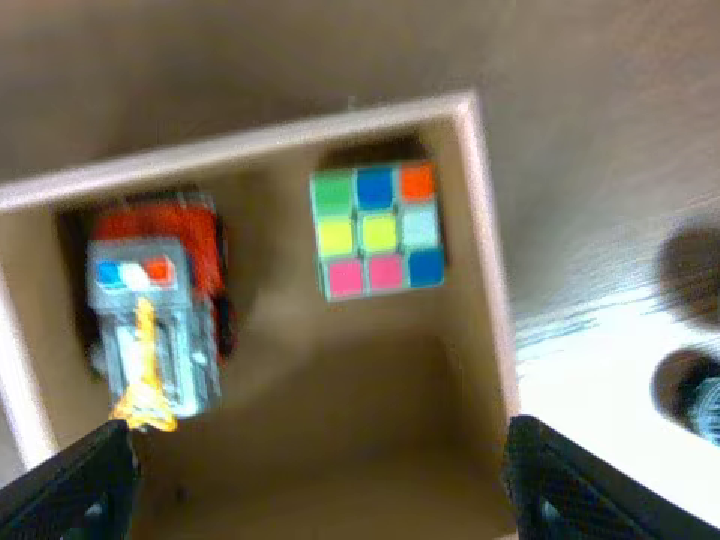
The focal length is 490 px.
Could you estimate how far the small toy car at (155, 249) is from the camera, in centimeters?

20.6 centimeters

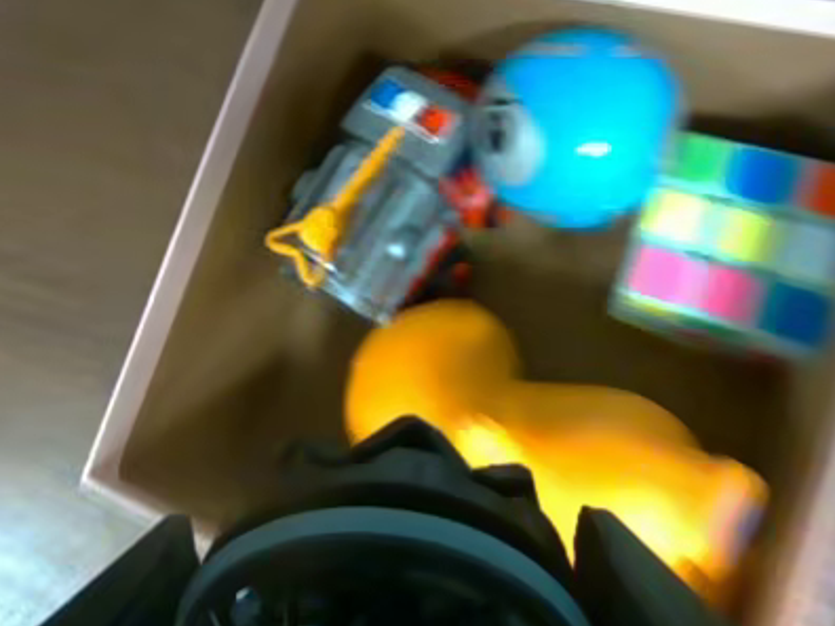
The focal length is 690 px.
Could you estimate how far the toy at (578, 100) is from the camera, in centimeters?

18.7 centimeters

